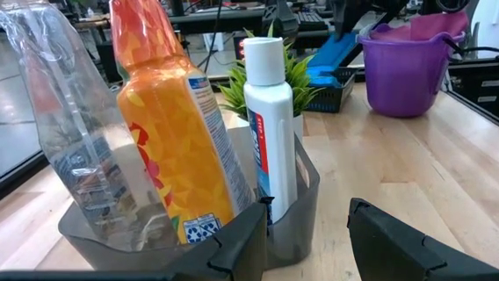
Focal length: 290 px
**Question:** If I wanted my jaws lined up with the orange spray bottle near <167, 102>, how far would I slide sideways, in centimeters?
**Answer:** 8.8cm to the left

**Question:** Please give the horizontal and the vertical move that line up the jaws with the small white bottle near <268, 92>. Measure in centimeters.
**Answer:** 2.0cm to the left; 3.4cm up

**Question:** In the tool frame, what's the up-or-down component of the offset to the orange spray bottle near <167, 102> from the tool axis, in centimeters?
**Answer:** 2.8cm up

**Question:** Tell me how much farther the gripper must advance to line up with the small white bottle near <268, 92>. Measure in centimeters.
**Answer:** Roughly 9.3cm

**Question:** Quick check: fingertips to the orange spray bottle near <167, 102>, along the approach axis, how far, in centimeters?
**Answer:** Roughly 9.6cm

